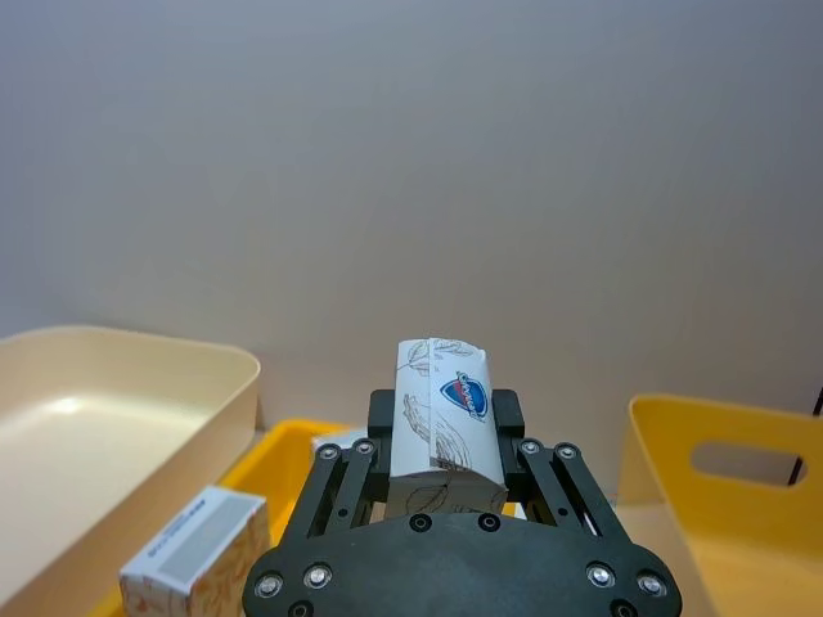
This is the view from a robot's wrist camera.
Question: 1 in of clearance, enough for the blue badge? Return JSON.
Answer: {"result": true}

